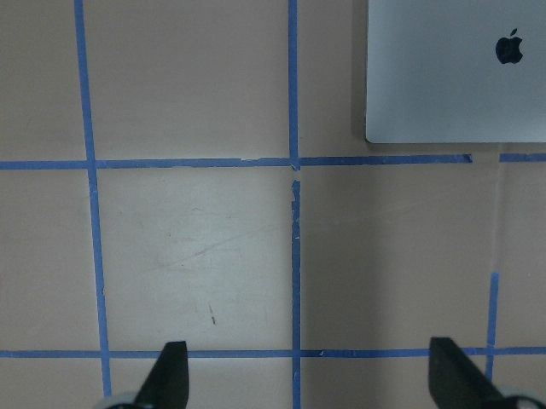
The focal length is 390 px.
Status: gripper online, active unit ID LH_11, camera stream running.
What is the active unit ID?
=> LH_11
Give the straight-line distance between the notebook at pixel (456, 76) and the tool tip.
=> About 38.9 centimeters.
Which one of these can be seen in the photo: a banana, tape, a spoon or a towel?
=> Tape
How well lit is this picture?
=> It is rather dim, with soft shadows across the surface.
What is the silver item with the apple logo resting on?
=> It is resting on a flat surface marked with a grid of blue lines.
